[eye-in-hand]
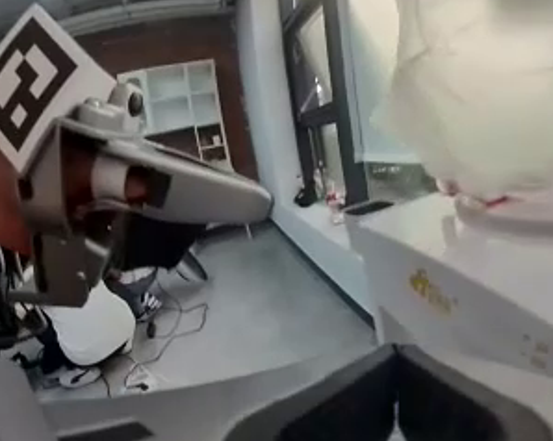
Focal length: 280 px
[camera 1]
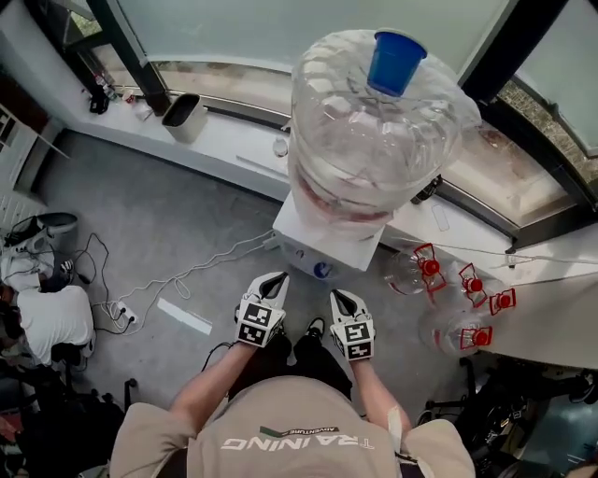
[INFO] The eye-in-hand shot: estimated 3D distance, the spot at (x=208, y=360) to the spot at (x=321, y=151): 5.6 feet
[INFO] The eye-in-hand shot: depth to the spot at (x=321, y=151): 7.6 feet
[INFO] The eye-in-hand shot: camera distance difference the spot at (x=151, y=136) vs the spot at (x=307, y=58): 3.0 feet
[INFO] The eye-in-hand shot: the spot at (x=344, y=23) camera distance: 4.6 feet
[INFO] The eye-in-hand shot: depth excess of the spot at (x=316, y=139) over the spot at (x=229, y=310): 1.5 feet
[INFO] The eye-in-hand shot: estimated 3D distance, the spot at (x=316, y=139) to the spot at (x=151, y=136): 5.9 feet
